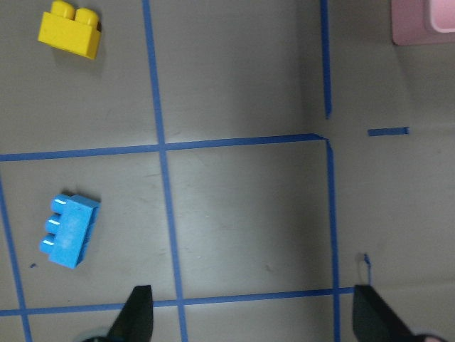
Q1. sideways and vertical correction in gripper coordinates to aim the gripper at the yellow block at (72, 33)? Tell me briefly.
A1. Go 21.3 centimetres to the left and 20.5 centimetres up.

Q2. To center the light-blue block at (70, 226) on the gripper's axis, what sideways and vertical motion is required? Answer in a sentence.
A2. Move the gripper 23.2 centimetres to the left and 4.7 centimetres down.

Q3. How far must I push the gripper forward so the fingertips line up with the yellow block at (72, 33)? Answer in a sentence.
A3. For the fingertips to be even with the yellow block at (72, 33), the arm must advance 28.1 centimetres.

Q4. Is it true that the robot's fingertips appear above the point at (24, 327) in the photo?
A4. Yes.

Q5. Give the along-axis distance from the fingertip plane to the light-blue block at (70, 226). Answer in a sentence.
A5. Counting only the direction the gripper points, the light-blue block at (70, 226) is ahead of the jaw tips by 28.8 centimetres.

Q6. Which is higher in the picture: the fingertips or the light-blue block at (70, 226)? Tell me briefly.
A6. In the picture, the light-blue block at (70, 226) appears higher than the fingertips.

